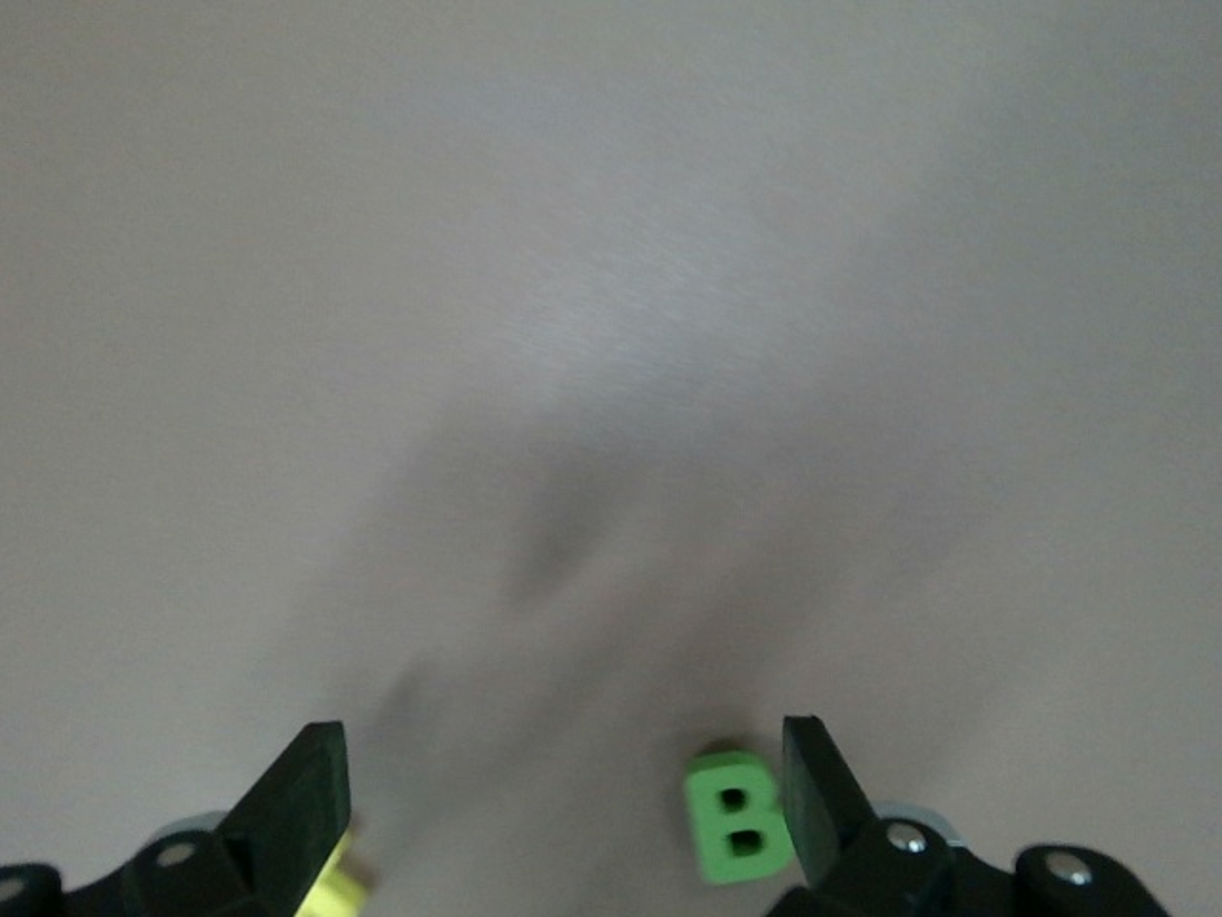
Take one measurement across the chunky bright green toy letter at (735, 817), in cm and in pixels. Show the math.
Real size ≈ 3.3 cm
Opposite edges: (720, 753), (751, 879)
Size in pixels = sqrt((751 - 720)^2 + (879 - 753)^2) = 130 px
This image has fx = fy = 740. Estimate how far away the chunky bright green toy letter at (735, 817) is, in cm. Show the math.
Distance from the camera = focal length * real size / size in pixels = 740 * 3.3 / 130 = 18.8 cm
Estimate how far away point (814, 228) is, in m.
0.189
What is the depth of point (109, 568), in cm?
19.9
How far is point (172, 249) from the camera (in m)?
0.194
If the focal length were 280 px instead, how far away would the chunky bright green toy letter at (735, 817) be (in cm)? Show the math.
Distance from the camera = focal length * real size / size in pixels = 280 * 3.3 / 130 = 7.1 cm
